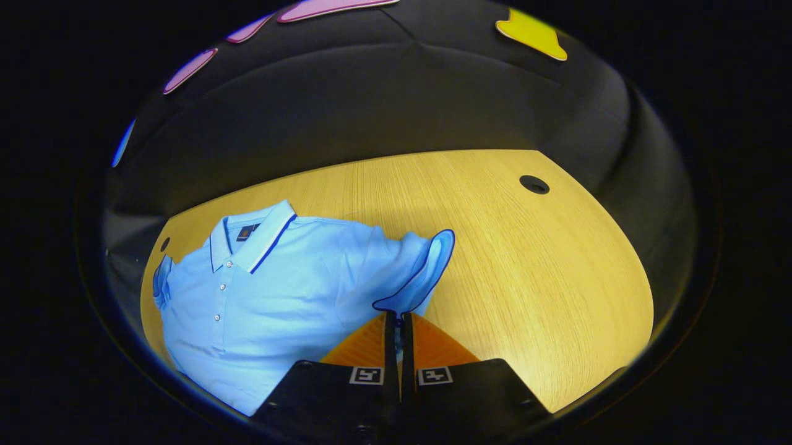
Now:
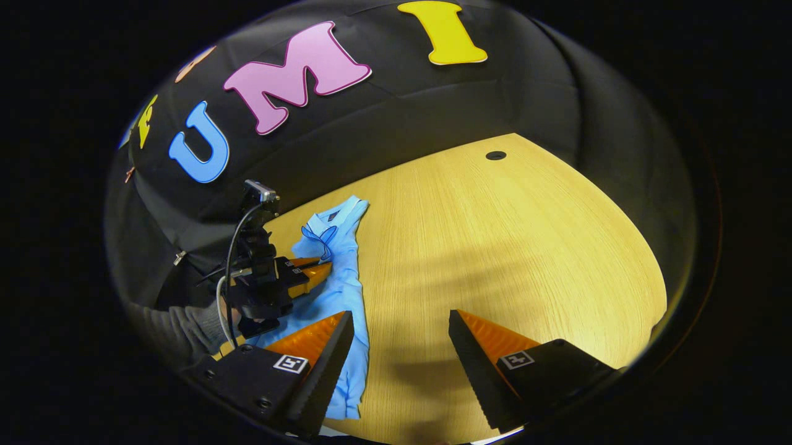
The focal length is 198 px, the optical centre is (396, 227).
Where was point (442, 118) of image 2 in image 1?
[471, 100]
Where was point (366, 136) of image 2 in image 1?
[329, 94]
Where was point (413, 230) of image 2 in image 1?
hidden
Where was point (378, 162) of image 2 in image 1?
[333, 147]
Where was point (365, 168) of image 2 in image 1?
[308, 154]
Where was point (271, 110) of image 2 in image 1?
out of view
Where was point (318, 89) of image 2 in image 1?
out of view
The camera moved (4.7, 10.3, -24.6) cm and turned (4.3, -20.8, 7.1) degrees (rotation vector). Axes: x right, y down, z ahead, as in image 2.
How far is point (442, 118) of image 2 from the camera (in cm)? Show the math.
Match in image 1: (471, 100)
Lens distortion: too large to triangulate
Depth by eye ≈ 44.8 cm
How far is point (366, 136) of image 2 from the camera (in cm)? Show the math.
Match in image 1: (329, 94)
Lens distortion: too large to triangulate
Depth by eye ≈ 48.3 cm
